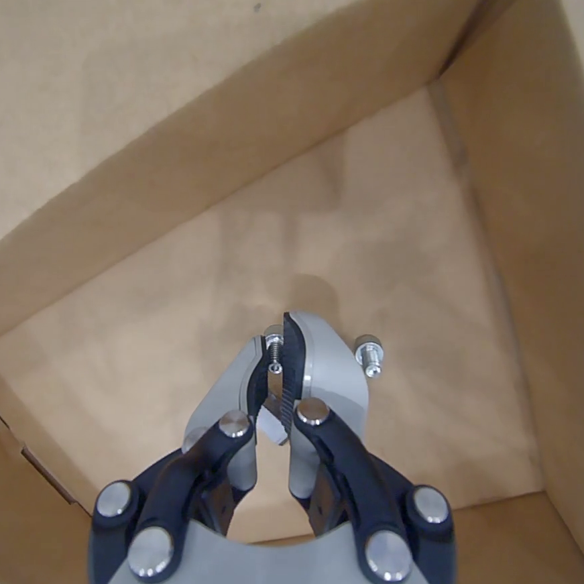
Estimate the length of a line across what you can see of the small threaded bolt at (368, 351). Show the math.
Physical size ≈ 1.9 cm
Opposite edges: (368, 334), (368, 377)
Size in pixels = 377 − 334 = 43 px
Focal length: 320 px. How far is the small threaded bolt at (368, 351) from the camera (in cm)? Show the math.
Distance = focal length × physical size / size in pixels = 320 × 1.9 / 43 = 14.1 cm
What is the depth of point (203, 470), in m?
0.078
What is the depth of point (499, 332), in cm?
13.3
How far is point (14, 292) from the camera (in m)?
0.126
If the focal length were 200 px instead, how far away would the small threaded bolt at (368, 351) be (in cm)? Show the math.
Distance = focal length × physical size / size in pixels = 200 × 1.9 / 43 = 8.8 cm
